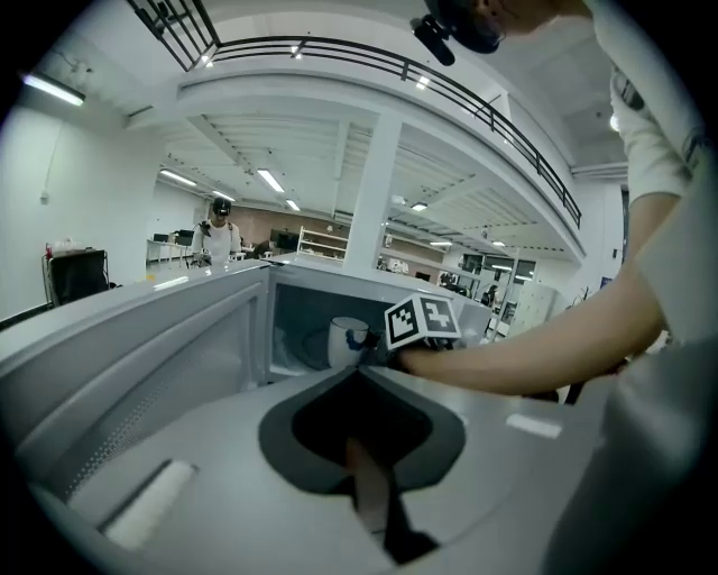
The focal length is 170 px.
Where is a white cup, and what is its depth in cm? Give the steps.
Pixel: (348, 332)
Opposite edges: (328, 339), (362, 346)
Span in the image = √((362 - 328)² + (346 - 339)²) = 35 px
Actual span ≈ 7.2 cm
Depth = focal length · actual span / span in the image = 170 · 7.2 / 35 = 35.0 cm
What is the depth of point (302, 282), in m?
0.251
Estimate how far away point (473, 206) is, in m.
2.712
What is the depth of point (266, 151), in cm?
222.6
